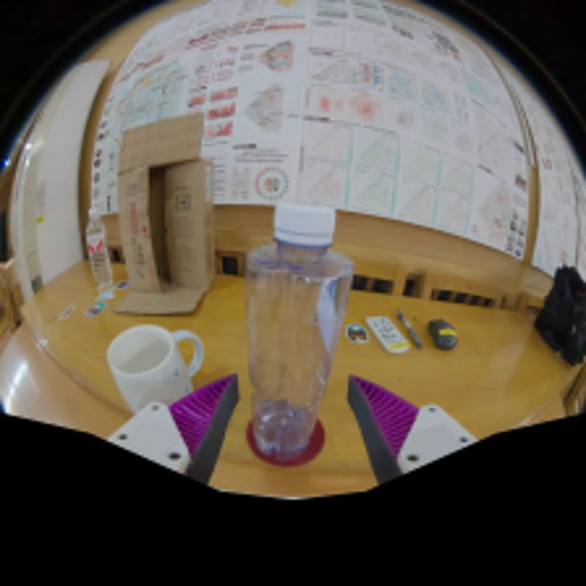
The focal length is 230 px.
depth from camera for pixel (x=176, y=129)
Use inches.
About 12.7 in.

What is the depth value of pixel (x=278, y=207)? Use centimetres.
Approximately 11.1 cm.

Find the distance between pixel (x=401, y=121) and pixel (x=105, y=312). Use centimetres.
85.0 cm

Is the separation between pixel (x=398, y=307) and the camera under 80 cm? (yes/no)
yes

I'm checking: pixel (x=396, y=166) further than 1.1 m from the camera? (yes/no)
no

